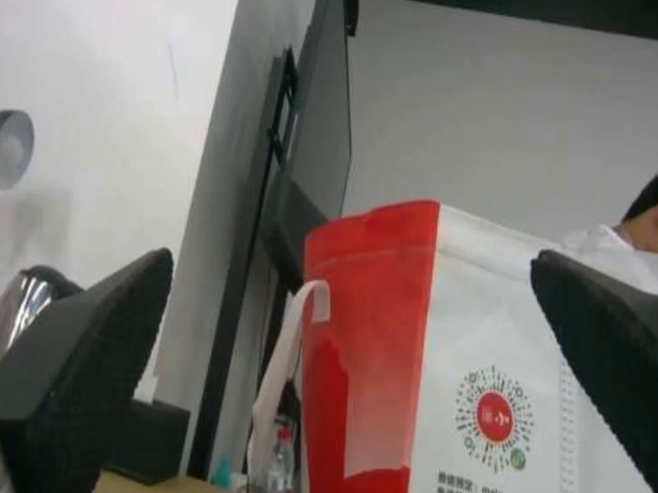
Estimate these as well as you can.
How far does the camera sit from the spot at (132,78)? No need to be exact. 98 centimetres
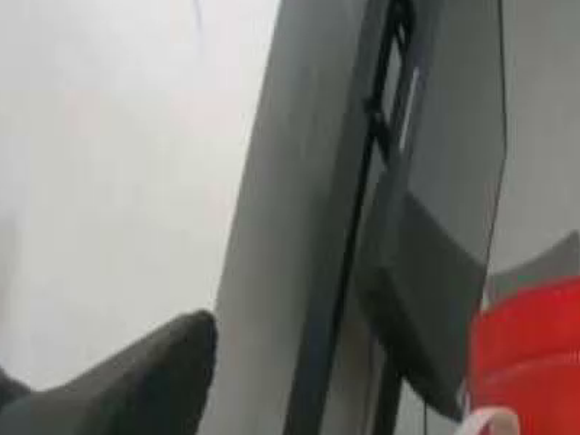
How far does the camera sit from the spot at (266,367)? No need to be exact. 104 centimetres
